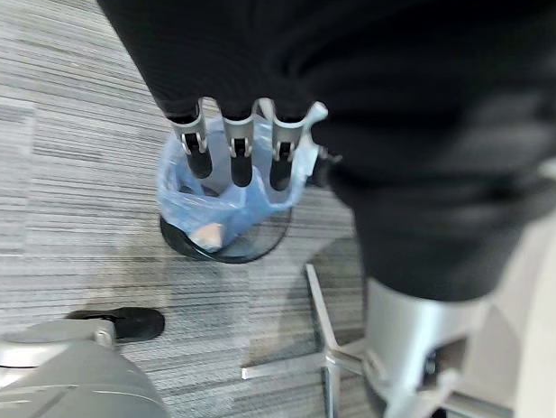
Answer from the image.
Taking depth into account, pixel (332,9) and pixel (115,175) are 61.2 cm apart.
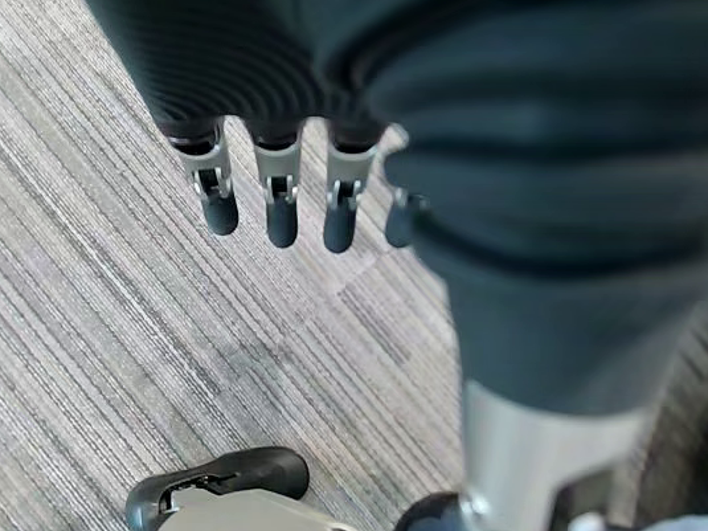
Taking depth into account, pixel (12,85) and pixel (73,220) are 16.3 cm apart.
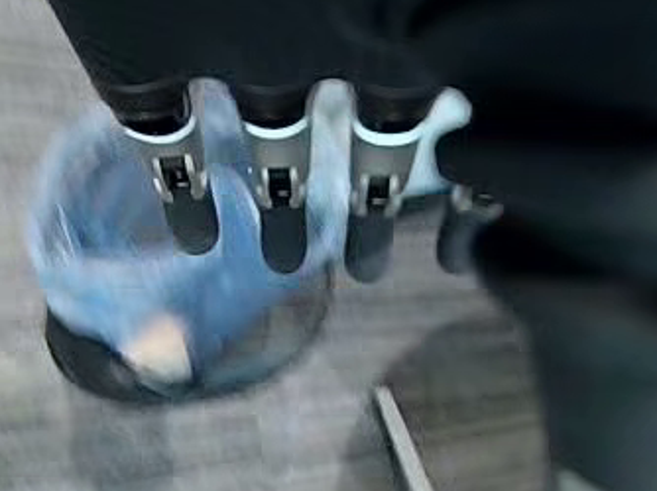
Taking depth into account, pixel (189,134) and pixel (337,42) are 7.3 cm apart.
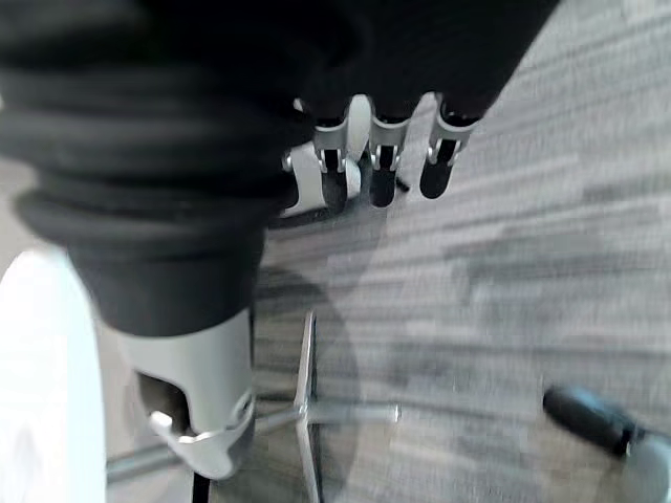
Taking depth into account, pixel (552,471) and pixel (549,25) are 77.9 cm apart.
